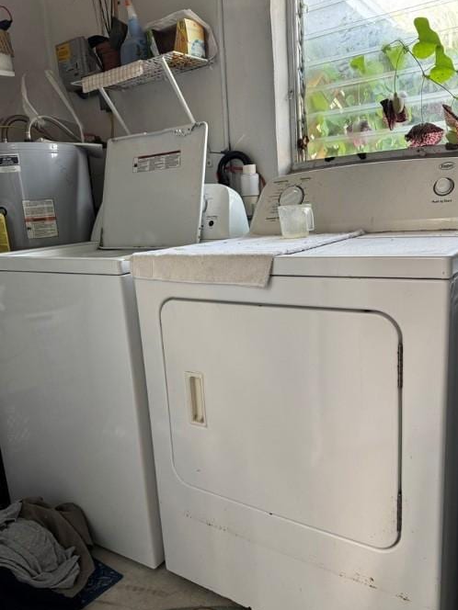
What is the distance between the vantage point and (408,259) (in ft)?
2.83

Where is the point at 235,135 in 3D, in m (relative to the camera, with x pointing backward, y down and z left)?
(-1.99, -0.68, -0.03)

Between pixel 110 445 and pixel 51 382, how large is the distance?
0.95 ft

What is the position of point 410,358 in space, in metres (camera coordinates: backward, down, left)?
(-0.89, 0.10, -0.33)

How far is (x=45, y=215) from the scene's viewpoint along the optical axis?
81.2 inches

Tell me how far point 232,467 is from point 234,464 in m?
0.01

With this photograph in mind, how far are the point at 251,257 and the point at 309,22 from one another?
51.8 inches

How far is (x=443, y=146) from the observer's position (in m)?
1.60

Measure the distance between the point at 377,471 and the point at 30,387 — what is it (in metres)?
1.16

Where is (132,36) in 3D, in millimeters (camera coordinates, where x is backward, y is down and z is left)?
(-2002, -1080, 386)

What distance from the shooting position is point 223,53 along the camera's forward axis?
6.41ft

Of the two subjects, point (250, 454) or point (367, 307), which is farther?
point (250, 454)

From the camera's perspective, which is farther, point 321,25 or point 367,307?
point 321,25

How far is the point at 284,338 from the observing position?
1.04 meters

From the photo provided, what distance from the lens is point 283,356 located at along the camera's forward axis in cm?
104

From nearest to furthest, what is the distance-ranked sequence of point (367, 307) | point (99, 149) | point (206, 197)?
1. point (367, 307)
2. point (206, 197)
3. point (99, 149)

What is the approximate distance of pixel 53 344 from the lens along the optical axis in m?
1.50

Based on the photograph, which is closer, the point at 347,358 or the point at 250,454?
the point at 347,358

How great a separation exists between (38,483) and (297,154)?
61.6 inches

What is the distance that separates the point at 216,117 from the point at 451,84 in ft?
2.91

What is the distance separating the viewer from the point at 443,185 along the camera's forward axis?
51.5 inches

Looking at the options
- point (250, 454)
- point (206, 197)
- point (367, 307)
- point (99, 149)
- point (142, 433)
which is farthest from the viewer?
point (99, 149)

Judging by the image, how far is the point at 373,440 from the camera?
3.13 ft
